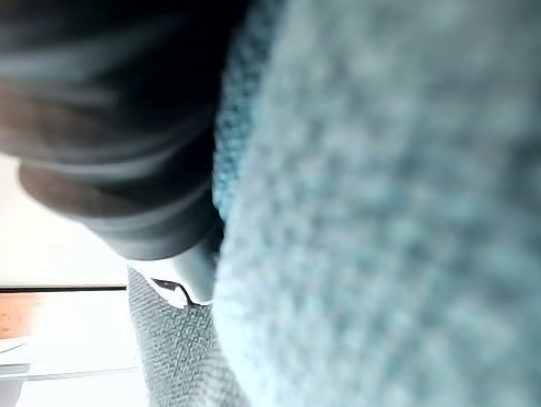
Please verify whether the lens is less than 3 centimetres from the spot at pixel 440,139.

nope

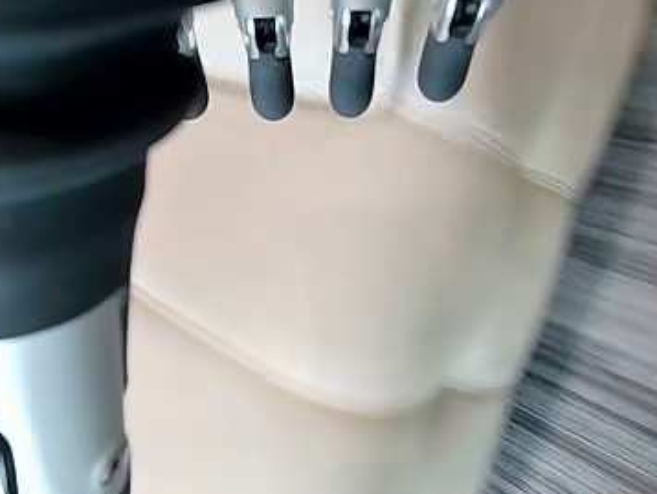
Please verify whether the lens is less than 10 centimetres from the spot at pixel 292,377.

nope

